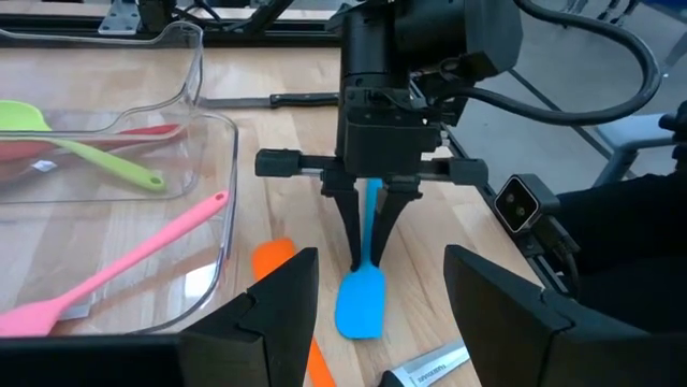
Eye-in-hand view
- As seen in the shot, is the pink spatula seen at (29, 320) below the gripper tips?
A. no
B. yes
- B.
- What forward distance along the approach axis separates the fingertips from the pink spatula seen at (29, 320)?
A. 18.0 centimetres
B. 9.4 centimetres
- B.
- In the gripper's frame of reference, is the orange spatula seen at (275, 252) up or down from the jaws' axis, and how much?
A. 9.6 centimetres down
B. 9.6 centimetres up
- A.
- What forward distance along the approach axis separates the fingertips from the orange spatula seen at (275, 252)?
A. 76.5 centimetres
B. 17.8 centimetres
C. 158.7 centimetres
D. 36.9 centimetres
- B.
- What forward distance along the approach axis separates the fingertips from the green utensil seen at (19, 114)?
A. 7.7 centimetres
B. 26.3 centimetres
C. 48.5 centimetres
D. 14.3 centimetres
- B.
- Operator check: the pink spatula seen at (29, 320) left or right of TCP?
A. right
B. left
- B.
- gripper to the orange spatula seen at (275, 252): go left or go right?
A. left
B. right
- A.
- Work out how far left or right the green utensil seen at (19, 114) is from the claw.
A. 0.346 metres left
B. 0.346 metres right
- A.
